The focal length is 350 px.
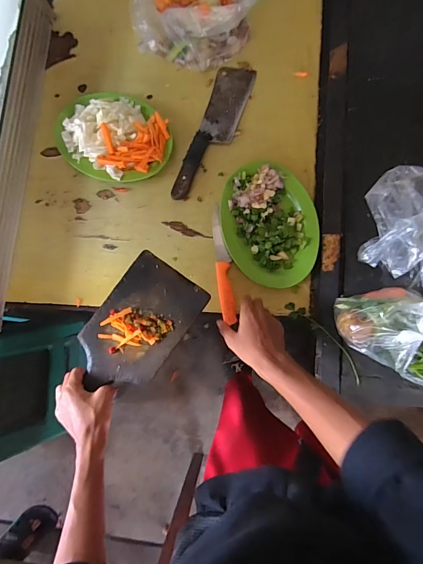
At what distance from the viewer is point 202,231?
70.1cm

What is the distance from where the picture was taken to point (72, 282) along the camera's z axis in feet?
2.377

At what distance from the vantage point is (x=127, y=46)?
777mm

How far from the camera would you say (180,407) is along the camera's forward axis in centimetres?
147.6

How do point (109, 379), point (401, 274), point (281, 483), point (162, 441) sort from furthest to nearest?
point (162, 441) → point (401, 274) → point (109, 379) → point (281, 483)

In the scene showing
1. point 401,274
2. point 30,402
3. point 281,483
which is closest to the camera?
point 281,483

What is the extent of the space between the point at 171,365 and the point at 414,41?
128.5 cm

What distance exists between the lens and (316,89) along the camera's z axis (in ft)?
2.414

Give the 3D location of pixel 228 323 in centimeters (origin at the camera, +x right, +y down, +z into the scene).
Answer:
(3.1, 7.7, 65.3)

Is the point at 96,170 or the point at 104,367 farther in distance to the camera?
the point at 96,170

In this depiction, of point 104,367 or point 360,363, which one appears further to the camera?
point 360,363

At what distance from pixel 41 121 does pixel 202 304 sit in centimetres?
57.4

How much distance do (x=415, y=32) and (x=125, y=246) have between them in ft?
2.480

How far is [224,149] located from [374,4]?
1.525 ft

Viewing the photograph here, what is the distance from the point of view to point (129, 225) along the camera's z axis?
2.373ft

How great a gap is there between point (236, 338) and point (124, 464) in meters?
1.259

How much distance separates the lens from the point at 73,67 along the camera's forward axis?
0.804m

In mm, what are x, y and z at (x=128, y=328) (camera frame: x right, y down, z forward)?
(-133, 74, 562)

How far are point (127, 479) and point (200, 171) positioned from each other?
1383mm

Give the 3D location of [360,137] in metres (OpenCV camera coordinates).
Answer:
(0.298, -0.289, 0.701)

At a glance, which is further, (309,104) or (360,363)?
(309,104)

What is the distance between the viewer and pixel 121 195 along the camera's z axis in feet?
2.398

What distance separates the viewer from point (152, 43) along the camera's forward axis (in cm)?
74.1
